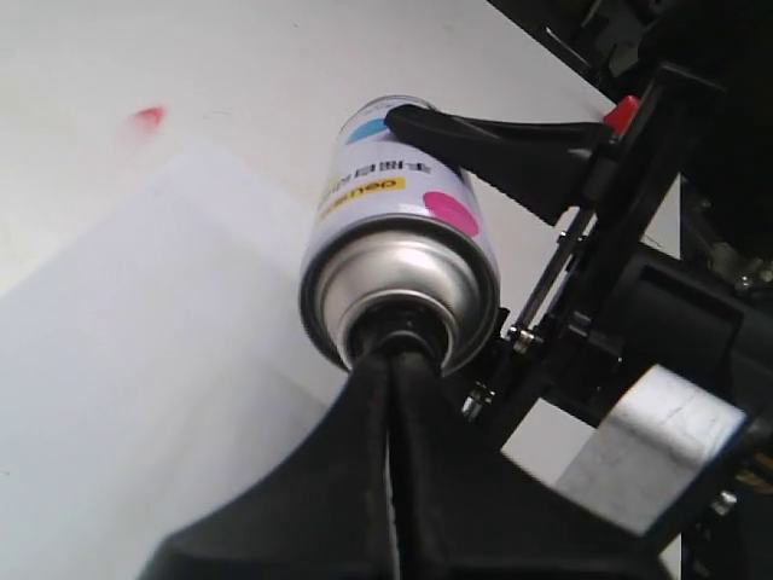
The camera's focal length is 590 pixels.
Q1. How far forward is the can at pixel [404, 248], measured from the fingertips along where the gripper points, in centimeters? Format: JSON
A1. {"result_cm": 3.5}

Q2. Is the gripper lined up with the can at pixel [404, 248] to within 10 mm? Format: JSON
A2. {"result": false}

